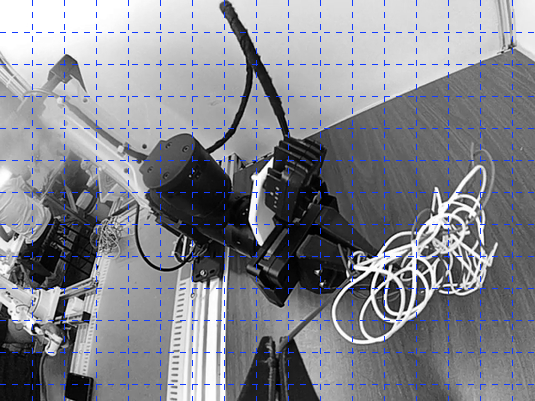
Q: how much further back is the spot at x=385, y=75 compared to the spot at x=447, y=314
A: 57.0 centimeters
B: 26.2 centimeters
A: B
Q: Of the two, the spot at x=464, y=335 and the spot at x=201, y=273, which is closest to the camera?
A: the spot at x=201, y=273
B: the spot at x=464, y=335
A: B
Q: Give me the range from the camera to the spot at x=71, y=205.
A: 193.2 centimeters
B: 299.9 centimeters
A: B
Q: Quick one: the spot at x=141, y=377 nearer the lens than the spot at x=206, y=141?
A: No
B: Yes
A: B
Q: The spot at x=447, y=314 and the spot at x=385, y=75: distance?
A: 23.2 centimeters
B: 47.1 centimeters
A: B
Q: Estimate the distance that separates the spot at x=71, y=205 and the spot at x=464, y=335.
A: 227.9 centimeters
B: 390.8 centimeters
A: B
